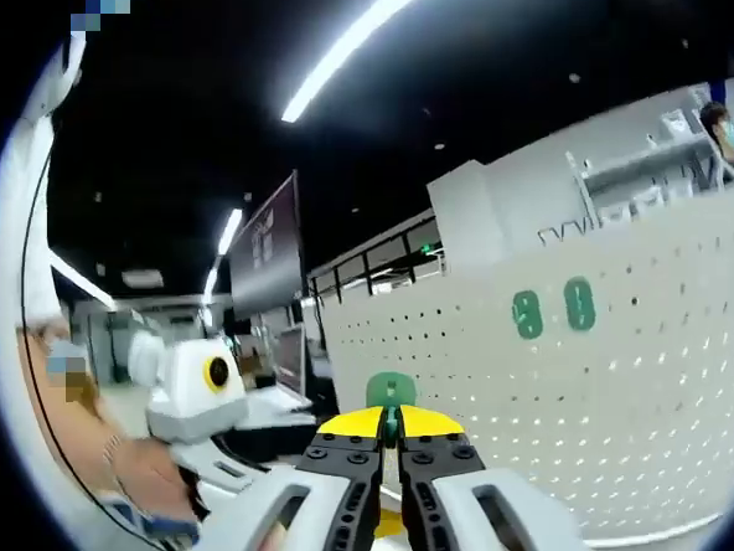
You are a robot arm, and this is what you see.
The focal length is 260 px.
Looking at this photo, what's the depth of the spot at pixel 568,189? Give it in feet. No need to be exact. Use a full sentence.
From the viewpoint of this photo, the spot at pixel 568,189 is 6 feet away.
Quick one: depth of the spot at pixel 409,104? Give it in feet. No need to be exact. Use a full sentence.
From the lens, the spot at pixel 409,104 is about 6 feet away.
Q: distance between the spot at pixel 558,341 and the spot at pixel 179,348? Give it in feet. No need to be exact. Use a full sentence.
The actual distance between the spot at pixel 558,341 and the spot at pixel 179,348 is close to 1 foot.
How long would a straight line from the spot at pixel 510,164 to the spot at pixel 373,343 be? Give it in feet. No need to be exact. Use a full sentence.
The distance separating the spot at pixel 510,164 and the spot at pixel 373,343 is roughly 10 feet.
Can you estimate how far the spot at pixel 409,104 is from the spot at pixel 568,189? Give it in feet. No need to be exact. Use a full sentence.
distance from the spot at pixel 568,189 to the spot at pixel 409,104 is roughly 6 feet
